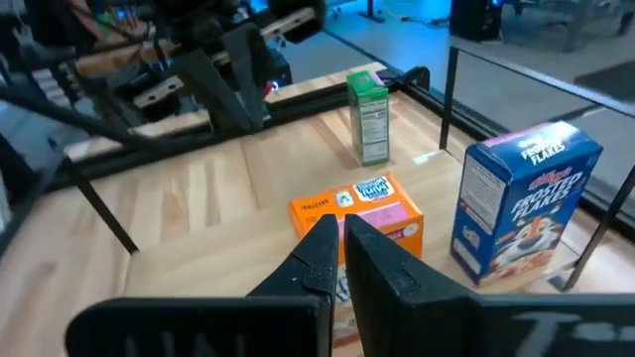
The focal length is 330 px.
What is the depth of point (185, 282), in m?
0.324
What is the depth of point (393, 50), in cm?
341.9
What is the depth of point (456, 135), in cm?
52.7
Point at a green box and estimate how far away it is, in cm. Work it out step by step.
Location: (367, 88)
Endpoints: (366, 70), (372, 163)
Apparent span = √((372 - 366)² + (163 - 70)²) = 93 px
Actual span ≈ 13.5 cm
Depth = focal length · actual span / apparent span = 330 · 13.5 / 93 = 47.9 cm
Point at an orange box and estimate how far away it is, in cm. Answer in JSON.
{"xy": [373, 198], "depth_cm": 19.5}
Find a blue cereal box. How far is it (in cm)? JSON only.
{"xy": [528, 168], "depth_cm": 20.1}
